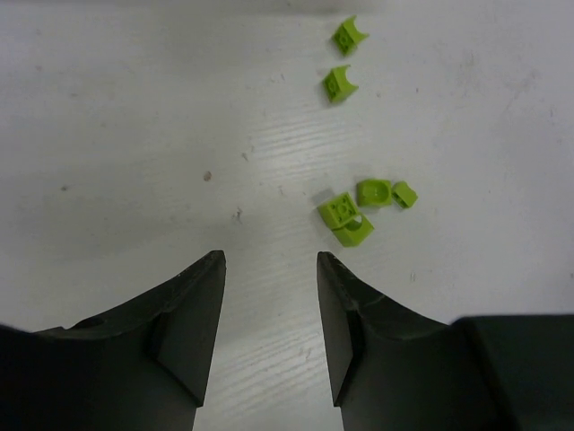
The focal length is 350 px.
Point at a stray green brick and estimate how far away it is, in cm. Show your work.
Location: (405, 197)
Edges: (394, 185), (413, 204)
Size in the image = sqrt((413 - 394)**2 + (204 - 185)**2) = 27 px
Actual size ~ 1.8 cm
Depth = focal length * actual size / size in the image = 350 * 1.8 / 27 = 23.3 cm
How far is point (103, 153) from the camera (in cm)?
18.0
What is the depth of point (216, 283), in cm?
13.4
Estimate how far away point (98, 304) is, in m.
0.171
